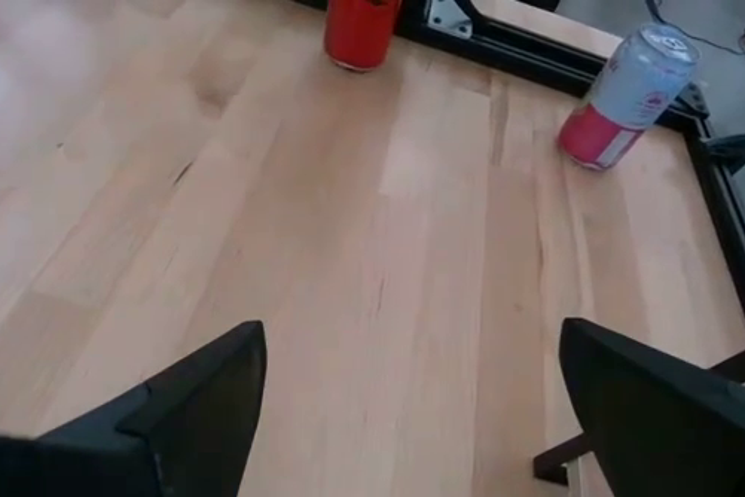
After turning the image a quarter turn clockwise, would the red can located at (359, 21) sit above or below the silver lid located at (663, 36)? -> Above
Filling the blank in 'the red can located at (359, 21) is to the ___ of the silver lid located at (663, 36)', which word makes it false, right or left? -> Right
